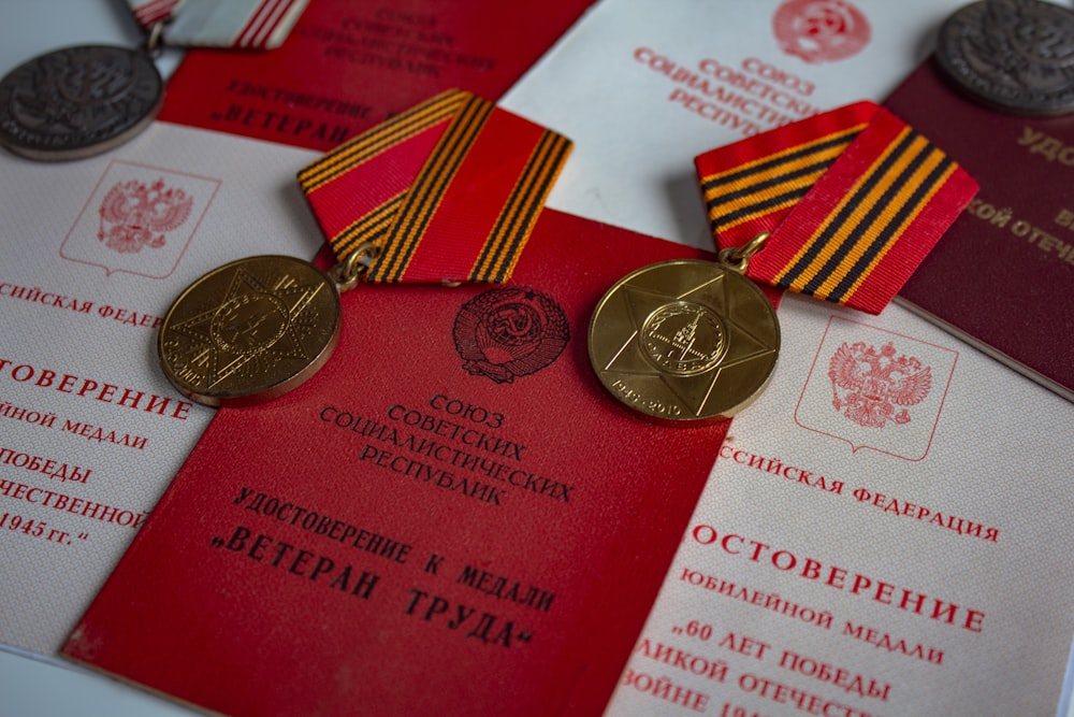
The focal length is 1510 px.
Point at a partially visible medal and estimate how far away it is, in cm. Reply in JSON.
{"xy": [373, 239], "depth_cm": 25.8}
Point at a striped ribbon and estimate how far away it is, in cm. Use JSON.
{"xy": [836, 203], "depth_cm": 25.9}
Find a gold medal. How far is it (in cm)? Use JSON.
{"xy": [251, 329], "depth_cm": 24.8}
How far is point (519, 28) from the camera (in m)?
0.29
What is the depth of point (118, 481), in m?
0.24
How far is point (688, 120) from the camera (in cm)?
27.9
